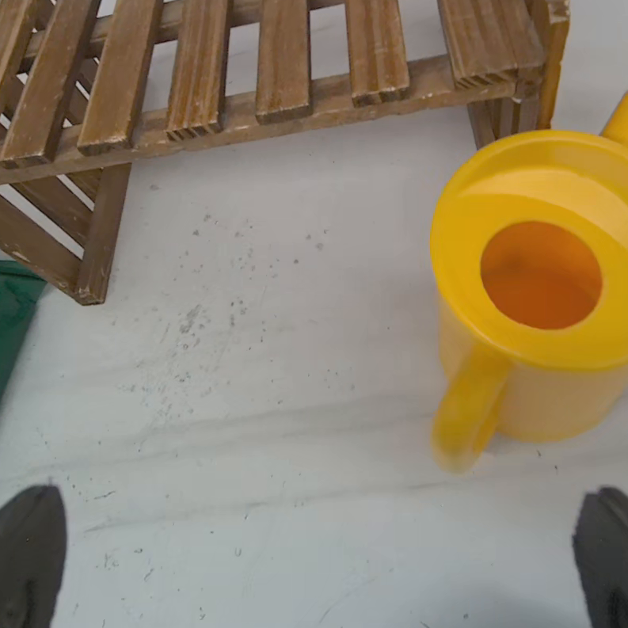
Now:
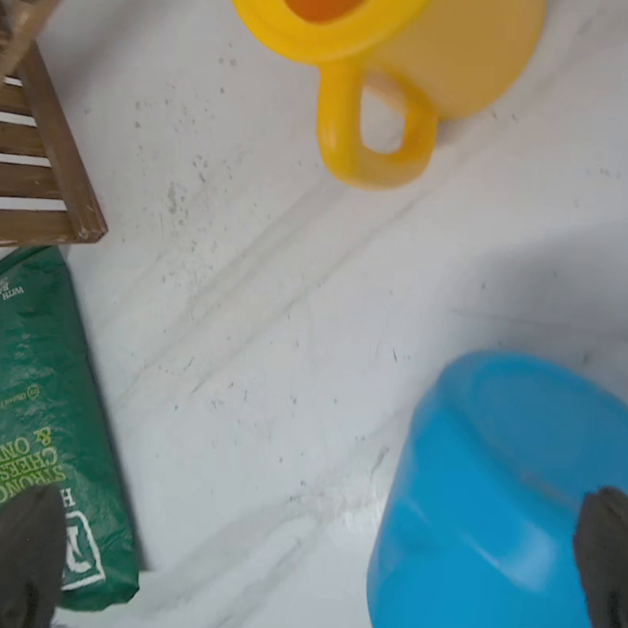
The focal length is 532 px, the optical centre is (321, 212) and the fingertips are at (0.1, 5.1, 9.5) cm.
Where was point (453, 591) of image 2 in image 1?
out of view
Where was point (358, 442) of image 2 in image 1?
out of view
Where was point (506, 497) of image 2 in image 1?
out of view
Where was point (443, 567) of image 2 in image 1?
out of view
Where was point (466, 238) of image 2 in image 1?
[469, 553]
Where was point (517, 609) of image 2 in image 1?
out of view
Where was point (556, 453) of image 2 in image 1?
out of view
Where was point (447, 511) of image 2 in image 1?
out of view
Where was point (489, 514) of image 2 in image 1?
out of view
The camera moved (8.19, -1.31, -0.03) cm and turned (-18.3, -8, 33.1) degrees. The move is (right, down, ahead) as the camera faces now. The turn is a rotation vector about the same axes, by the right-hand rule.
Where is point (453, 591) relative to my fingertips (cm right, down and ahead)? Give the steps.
Same point in image 1: out of view, so can't triangulate
Depth by eye ≈ 16.4 cm
Right of the camera ≈ 4.1 cm
Down from the camera ≈ 10.9 cm
From the fingertips = (right, down, depth) − fingertips = (4.1, 10.9, 16.4) − (0.1, 5.1, 9.5) = (4.0, 5.8, 6.9) cm
Between the fingers? no
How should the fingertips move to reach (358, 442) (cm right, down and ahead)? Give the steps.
Same point in image 1: out of view, so can't triangulate
Depth by eye ≈ 29.2 cm
Right of the camera ≈ 2.1 cm
Down from the camera ≈ 11.8 cm
From the fingertips = (right, down, depth) − fingertips = (2.1, 11.8, 29.2) − (0.1, 5.1, 9.5) = (2.0, 6.7, 19.7) cm
Between the fingers? no
